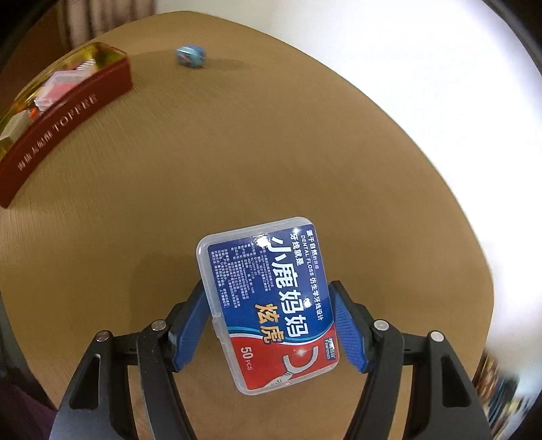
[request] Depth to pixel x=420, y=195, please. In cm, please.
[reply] 26.1 cm
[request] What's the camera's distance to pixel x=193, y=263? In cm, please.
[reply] 16.2 cm
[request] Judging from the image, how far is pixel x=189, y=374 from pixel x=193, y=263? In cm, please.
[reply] 9.6 cm
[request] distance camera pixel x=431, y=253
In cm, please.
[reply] 23.1 cm
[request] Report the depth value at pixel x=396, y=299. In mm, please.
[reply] 194 mm
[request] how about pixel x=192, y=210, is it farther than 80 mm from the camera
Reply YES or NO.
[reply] YES
